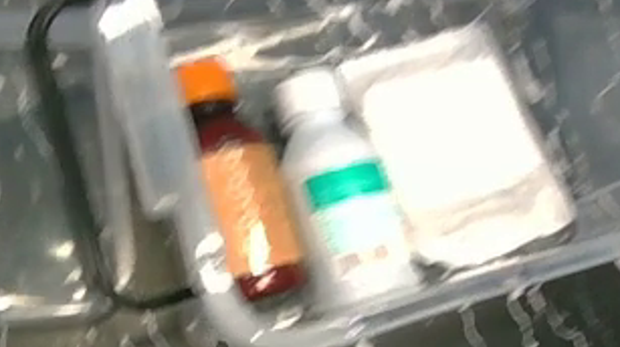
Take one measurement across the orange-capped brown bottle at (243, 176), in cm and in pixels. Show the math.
Actual span ~ 10.0 cm
Endpoints: (210, 58), (277, 295)
Apparent span = sqrt((277 - 210)**2 + (295 - 58)**2) = 246 px
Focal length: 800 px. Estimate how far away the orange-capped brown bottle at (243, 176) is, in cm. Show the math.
Depth = focal length * actual span / apparent span = 800 * 10.0 / 246 = 32.5 cm
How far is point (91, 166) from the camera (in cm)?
33.6
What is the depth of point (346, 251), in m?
0.32
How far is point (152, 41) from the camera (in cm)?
22.7
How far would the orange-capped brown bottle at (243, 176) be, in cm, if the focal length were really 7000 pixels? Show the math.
Depth = focal length * actual span / apparent span = 7000 * 10.0 / 246 = 284.6 cm
